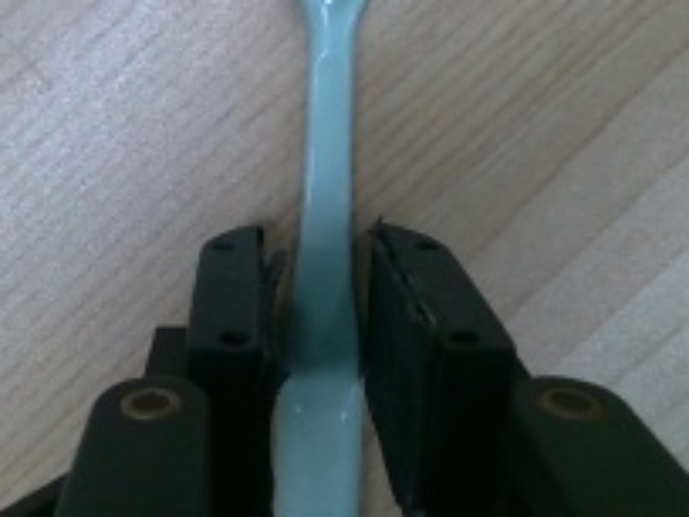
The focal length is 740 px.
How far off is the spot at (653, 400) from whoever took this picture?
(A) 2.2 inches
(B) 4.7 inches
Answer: (B) 4.7 inches
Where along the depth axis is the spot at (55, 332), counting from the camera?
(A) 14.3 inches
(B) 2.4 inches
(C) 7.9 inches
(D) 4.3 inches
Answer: (D) 4.3 inches
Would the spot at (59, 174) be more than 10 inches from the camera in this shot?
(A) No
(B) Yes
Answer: (A) No
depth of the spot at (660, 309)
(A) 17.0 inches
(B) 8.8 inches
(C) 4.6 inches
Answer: (C) 4.6 inches
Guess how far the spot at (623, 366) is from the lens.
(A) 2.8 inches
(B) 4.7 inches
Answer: (B) 4.7 inches
